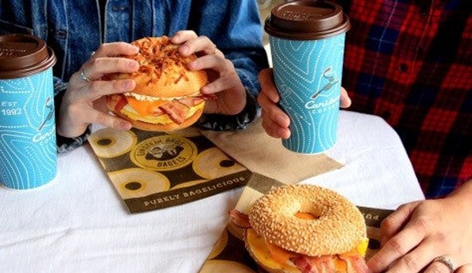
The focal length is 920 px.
Quick check: width of the bagel sandwich at [160, 88]? Answer in a sentence. I'd say 4.5 inches.
Depth estimate for the brown paper napkin at [165, 167], please. Tell me briefly. 38.7 inches.
How long is the brown paper napkin at [165, 167], as best you can tell? Answer in a sentence. I'd say 6.5 inches.
how long is the sesame seed bagel actually, not in the image
Tell me briefly. 4.2 inches.
